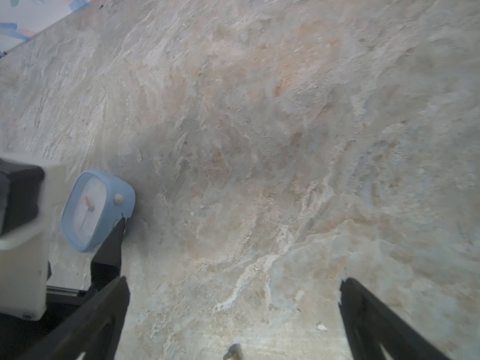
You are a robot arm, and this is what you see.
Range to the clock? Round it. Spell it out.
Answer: eleven inches
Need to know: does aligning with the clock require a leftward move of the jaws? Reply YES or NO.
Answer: YES
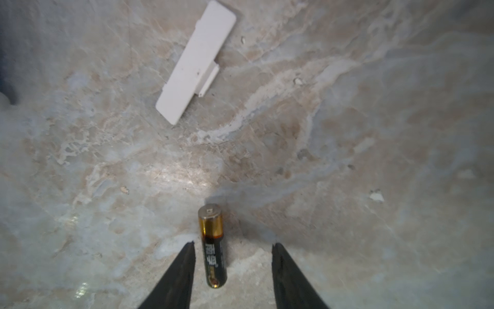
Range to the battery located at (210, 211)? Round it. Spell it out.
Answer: four inches
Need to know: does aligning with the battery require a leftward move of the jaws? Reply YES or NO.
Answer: YES
